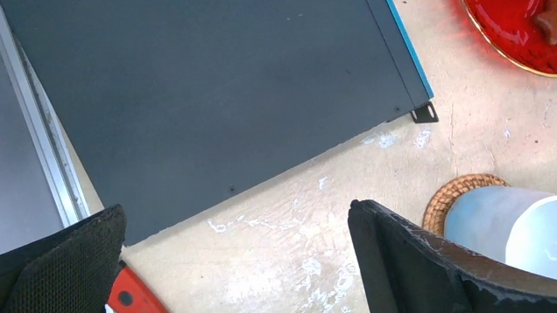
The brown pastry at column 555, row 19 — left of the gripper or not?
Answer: No.
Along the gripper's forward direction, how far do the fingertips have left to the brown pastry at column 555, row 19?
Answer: 24.5 centimetres ahead.
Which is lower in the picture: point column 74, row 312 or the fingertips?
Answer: In the picture, point column 74, row 312 appears lower than the fingertips.
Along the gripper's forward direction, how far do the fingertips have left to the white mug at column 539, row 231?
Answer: Close to 7.5 centimetres.
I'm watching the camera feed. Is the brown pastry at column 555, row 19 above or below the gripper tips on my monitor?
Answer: The brown pastry at column 555, row 19 appears above the gripper tips in the image.
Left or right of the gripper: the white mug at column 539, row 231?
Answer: Should be right.
